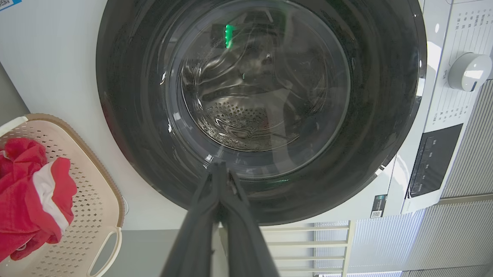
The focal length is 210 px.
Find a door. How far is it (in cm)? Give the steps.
Pixel: (380, 110)
Endpoints: (101, 103), (418, 103)
Span in the image = 418 − 101 = 317 px
Real span ≈ 44.5 cm
Distance = focal length × real span ÷ span in the image = 210 × 44.5 ÷ 317 = 29.5 cm
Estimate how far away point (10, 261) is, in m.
0.317
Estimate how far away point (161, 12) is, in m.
0.253
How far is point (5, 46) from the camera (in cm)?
33.5
